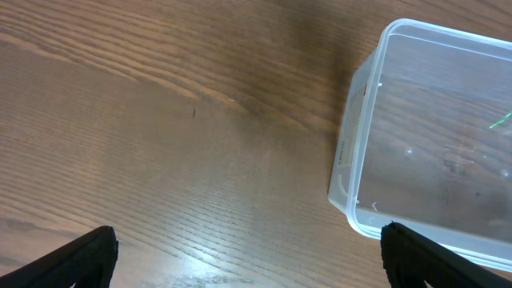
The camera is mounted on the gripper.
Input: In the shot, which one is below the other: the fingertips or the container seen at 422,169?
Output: the fingertips
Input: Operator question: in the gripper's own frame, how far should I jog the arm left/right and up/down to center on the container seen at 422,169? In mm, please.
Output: right by 196, then down by 89
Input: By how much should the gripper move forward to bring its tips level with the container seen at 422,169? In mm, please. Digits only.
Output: 193
